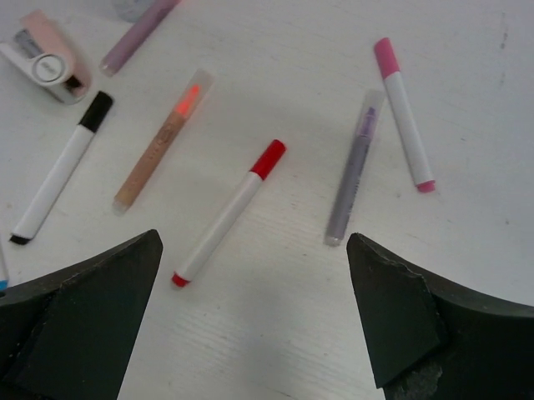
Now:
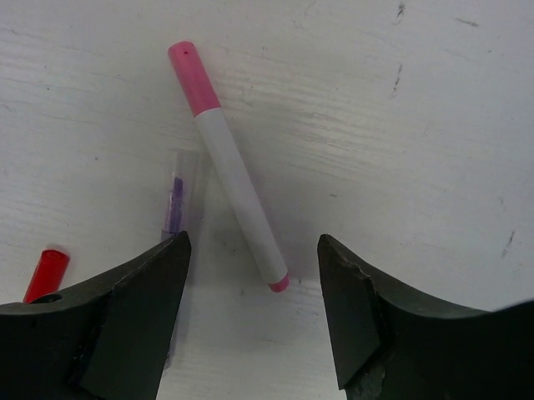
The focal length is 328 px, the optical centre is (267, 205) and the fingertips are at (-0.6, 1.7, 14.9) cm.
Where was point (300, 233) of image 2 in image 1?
[441, 160]
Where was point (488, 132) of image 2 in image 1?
out of view
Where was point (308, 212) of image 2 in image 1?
[446, 148]
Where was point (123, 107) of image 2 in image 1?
[342, 68]
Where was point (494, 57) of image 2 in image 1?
out of view
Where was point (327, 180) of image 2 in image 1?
[459, 129]
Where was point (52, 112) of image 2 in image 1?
[298, 64]
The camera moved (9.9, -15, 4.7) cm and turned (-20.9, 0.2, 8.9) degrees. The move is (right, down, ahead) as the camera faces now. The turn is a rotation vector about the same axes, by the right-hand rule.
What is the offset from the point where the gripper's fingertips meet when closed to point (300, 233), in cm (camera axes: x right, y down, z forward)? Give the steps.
Match in image 1: (441, 160)
Lens distortion: small
Without the rotation = (441, 160) rotated by (20.9, -0.2, -8.9) degrees = (444, -6)
Disparity in y = -6 - 233 = -239 px
Pixels from centre = -6 - 205 = -211 px
Depth = (focal length · move down - pixels from centre · move ahead) / disparity = (328 · (-15) - (-211) · 4.7) / (-239) = (-4920 - (-991.7)) / (-239) = -3928.3 / (-239) = 16.4 cm
Right of the camera = (x - centre x) · depth / focal length = (300 - 267) · 16.4 / 328 = 1.6 cm
Down from the camera = (y - centre y) · depth / focal length = (233 - 205) · 16.4 / 328 = 1.4 cm
Offset = (right, down, depth) - fingertips = (1.6, 1.4, 16.4) - (-0.6, 1.7, 14.9) = (2.2, -0.3, 1.5) cm
If I closed now, would that point be between the fingertips? maybe
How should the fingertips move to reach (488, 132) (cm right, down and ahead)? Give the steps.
Match in image 1: out of view, so can't triangulate
Depth ≈ 15.6 cm
Right of the camera ≈ 10.7 cm
Down from the camera ≈ -3.5 cm
Offset = (right, down, depth) - fingertips = (10.7, -3.5, 15.6) - (-0.6, 1.7, 14.9) = (11.3, -5.2, 0.7) cm
If I closed now, would that point be between the fingertips? no
